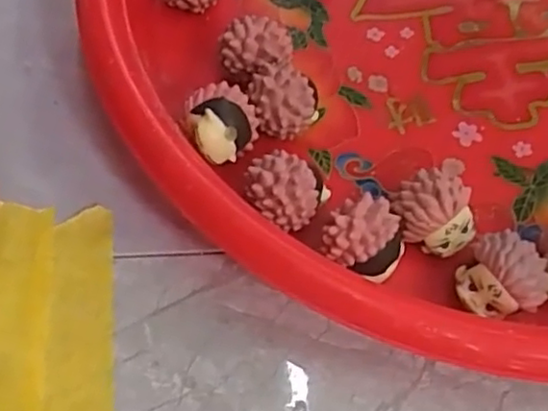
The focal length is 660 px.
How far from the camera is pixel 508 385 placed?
15.8 centimetres

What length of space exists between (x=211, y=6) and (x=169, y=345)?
0.102 meters

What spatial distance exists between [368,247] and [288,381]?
0.121 feet

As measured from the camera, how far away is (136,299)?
0.164 m

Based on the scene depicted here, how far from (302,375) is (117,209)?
0.064 meters

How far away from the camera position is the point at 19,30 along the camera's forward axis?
0.201 meters

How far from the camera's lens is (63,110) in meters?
0.187

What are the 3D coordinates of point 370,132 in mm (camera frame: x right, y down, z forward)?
(27, -20, 187)

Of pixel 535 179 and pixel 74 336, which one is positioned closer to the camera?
pixel 74 336

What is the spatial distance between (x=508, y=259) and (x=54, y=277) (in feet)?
0.359

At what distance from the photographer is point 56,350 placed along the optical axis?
156mm

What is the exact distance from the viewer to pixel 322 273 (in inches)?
5.48

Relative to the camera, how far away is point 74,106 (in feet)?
0.611

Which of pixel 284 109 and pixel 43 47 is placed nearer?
pixel 284 109

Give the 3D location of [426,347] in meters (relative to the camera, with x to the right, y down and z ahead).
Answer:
(0.031, 0.029, 0.136)

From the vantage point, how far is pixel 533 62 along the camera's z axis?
0.202m

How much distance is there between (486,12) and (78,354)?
0.521ft

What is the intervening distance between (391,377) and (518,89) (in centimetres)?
9.6

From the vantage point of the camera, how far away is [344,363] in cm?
15.9

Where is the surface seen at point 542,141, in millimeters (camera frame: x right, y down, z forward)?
(77, -18, 190)
